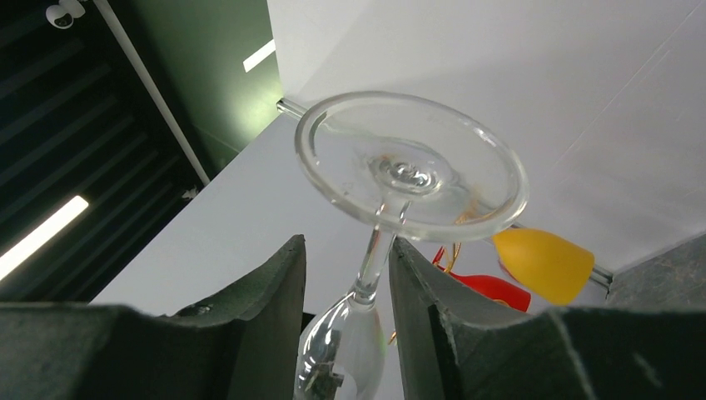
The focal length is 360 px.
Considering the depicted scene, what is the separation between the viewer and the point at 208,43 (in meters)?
1.38

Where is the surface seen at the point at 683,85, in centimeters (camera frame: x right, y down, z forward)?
(43.5, -15.2, 46.9)

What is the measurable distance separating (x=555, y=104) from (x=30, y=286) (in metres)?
2.50

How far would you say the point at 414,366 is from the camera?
0.304 ft

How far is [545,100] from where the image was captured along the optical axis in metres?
0.60

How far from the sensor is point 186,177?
245.4 cm

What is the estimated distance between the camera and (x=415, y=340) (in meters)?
0.09

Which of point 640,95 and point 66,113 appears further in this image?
point 66,113

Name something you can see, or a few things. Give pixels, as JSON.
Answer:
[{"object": "stem", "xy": [375, 251]}]

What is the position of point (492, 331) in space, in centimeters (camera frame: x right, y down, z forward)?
(1.7, 1.5, 4.3)

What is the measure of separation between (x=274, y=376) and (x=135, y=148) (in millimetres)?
2364

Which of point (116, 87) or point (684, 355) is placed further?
point (116, 87)

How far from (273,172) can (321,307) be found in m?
0.38

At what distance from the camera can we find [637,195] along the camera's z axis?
623 millimetres

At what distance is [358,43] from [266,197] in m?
0.43

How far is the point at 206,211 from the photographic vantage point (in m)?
0.90

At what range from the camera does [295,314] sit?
0.383ft

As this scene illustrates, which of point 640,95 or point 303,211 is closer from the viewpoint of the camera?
point 640,95
